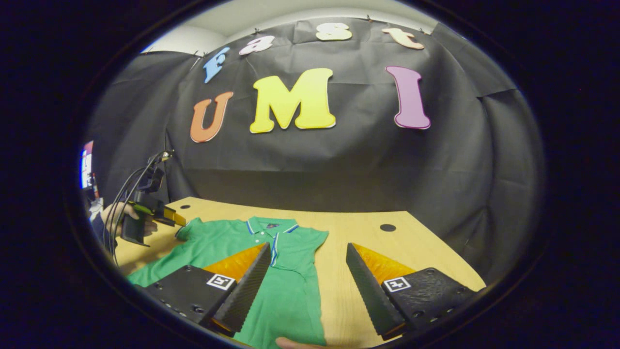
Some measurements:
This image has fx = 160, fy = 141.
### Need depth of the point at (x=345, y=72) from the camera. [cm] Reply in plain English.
Somewhere near 47.5 cm.

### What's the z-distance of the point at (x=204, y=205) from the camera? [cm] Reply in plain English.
Close to 60.2 cm.

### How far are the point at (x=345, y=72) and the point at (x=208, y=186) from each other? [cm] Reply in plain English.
They're about 86.7 cm apart.

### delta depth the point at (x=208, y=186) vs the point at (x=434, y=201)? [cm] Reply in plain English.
It's 19.6 cm farther away.

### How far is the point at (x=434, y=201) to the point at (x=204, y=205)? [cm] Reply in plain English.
Looks like 100.8 cm.

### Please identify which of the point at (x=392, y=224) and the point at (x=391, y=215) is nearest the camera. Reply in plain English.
That would be the point at (x=392, y=224).

